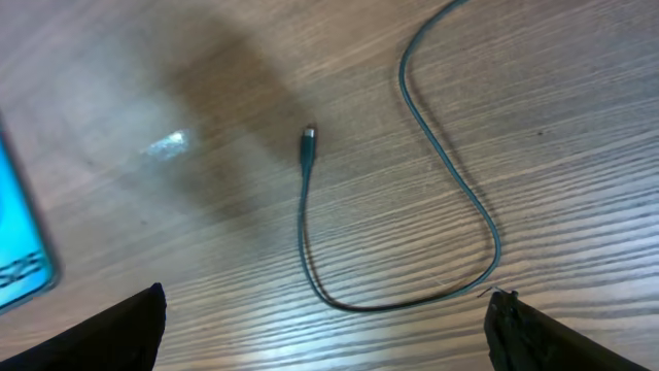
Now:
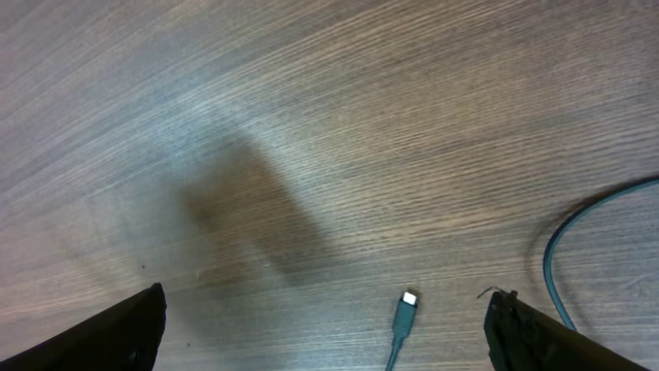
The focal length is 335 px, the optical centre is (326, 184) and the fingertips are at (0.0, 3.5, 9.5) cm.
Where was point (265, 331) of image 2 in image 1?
[202, 193]
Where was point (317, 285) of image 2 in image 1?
[237, 142]
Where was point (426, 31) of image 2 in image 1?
out of view
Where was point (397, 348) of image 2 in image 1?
[306, 179]
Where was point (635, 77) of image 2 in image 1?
out of view
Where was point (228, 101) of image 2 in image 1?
out of view
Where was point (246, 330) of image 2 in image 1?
[187, 196]
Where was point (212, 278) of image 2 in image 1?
[151, 157]
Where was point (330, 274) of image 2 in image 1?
[244, 130]
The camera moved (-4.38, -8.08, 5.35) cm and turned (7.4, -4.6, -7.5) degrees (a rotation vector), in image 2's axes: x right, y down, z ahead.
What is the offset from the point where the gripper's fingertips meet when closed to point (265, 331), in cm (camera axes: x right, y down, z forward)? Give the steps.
Match in image 1: (202, 193)
Lens distortion: small
Without the rotation = (202, 193) rotated by (-7.4, 4.6, 7.5) degrees = (228, 221)
Shift in y = 221 - 331 = -110 px
Pixels from centre = 221 - 184 = 37 px
Depth = (focal length * move down - pixels from centre * move ahead) / shift = (335 * (-8.08) - 37 * 5.35) / (-110) = (-2706.8 - 197.95) / (-110) = -2904.75 / (-110) = 26.4 cm
Right of the camera = (x - centre x) * depth / focal length = (265 - 326) * 26.4 / 335 = -4.8 cm
Down from the camera = (y - centre y) * depth / focal length = (331 - 184) * 26.4 / 335 = 11.6 cm
Offset = (right, down, depth) - fingertips = (-4.8, 11.6, 26.4) - (0.0, 3.5, 9.5) = (-4.8, 8.1, 16.9) cm
If I closed now, would that point be between the fingertips? no
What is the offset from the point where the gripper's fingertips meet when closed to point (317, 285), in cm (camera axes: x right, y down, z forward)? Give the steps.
Match in image 1: (237, 142)
Lens distortion: small
Without the rotation = (237, 142) rotated by (-7.4, 4.6, 7.5) degrees = (269, 177)
Shift in y = 177 - 285 = -108 px
Pixels from centre = 177 - 184 = -7 px
Depth = (focal length * move down - pixels from centre * move ahead) / shift = (335 * (-8.08) - (-7) * 5.35) / (-108) = (-2706.8 - (-37.45)) / (-108) = -2669.35 / (-108) = 24.7 cm
Right of the camera = (x - centre x) * depth / focal length = (317 - 326) * 24.7 / 335 = -0.7 cm
Down from the camera = (y - centre y) * depth / focal length = (285 - 184) * 24.7 / 335 = 7.4 cm
Offset = (right, down, depth) - fingertips = (-0.7, 7.4, 24.7) - (0.0, 3.5, 9.5) = (-0.7, 3.9, 15.2) cm
If I closed now, would that point be between the fingertips? no
